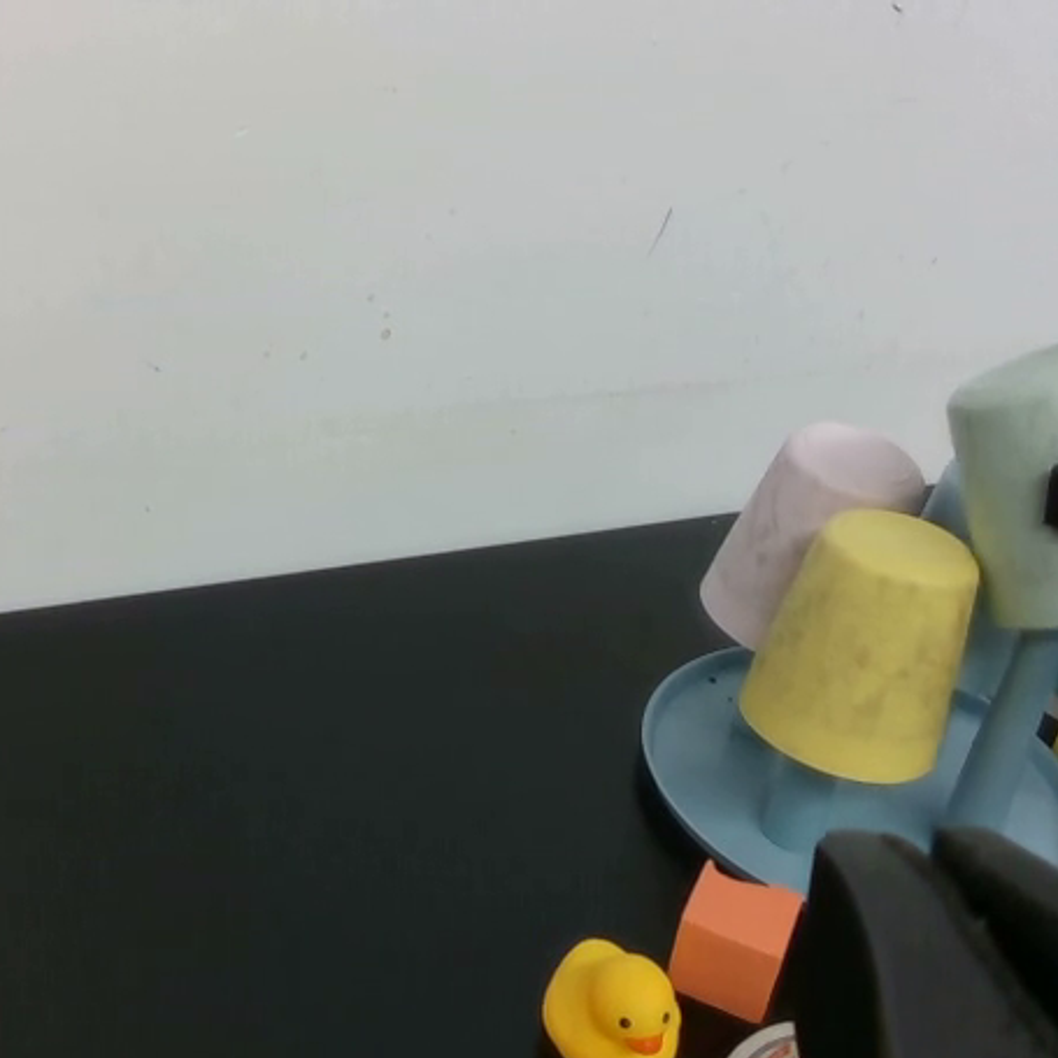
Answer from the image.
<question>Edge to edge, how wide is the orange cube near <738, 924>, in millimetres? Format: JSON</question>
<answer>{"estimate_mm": 35}</answer>
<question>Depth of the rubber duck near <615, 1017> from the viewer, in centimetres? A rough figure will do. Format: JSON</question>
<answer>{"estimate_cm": 46}</answer>
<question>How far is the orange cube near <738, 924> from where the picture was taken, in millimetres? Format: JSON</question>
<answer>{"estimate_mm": 498}</answer>
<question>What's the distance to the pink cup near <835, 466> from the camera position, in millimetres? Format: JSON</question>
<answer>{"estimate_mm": 580}</answer>
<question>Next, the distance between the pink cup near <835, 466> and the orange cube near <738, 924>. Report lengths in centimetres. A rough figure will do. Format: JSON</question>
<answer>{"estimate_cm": 20}</answer>
